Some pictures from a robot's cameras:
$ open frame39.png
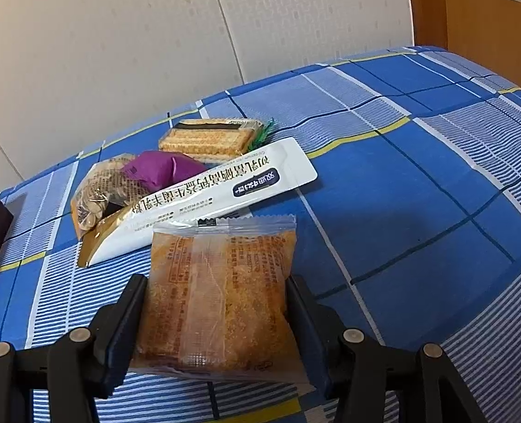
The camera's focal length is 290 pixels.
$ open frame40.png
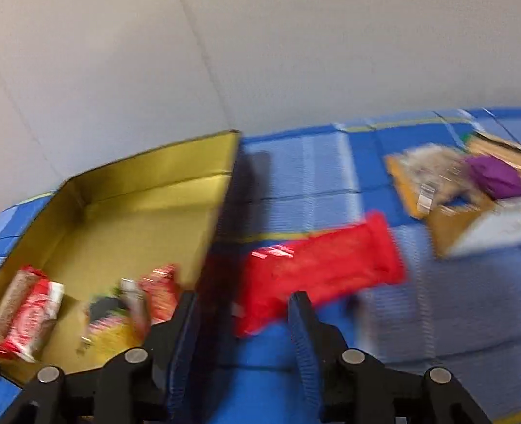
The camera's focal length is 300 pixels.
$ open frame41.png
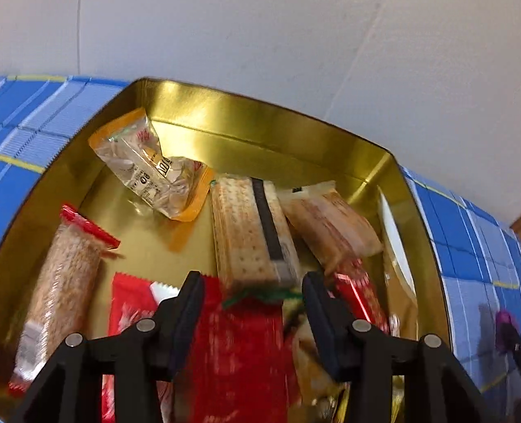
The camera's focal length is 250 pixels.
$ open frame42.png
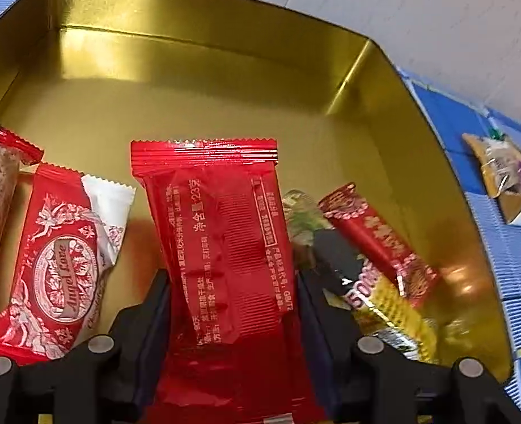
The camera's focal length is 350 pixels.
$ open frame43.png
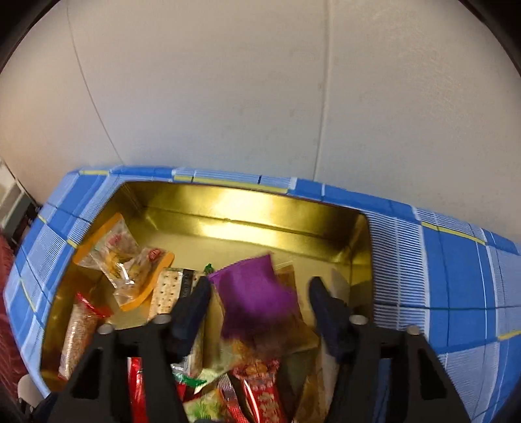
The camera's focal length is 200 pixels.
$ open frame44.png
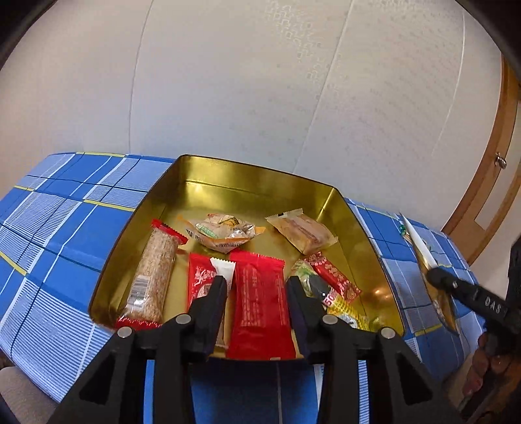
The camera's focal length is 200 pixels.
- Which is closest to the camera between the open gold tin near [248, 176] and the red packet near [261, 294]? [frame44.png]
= red packet
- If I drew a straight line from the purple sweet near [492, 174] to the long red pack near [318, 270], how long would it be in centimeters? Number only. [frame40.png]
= 15.2
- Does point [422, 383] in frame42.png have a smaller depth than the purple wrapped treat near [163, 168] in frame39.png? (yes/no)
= Yes.
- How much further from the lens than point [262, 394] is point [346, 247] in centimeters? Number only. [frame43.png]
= 7.9
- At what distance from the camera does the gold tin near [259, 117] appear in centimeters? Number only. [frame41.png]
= 24.7
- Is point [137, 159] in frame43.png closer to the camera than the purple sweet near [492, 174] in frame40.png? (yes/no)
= No.
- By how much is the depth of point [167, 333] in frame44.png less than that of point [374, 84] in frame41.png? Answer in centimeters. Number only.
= 23.3
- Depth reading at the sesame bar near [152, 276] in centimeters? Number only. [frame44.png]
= 14.2
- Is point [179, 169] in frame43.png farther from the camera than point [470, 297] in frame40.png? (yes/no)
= Yes.
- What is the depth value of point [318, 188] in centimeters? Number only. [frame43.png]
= 23.2
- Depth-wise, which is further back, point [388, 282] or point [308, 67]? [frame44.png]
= point [308, 67]
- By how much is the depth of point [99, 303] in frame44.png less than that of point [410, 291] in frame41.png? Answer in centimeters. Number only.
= 5.3
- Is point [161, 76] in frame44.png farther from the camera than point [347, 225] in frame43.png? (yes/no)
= Yes.
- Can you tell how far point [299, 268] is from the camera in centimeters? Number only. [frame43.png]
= 17.7
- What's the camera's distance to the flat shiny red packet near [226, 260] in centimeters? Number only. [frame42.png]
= 11.1
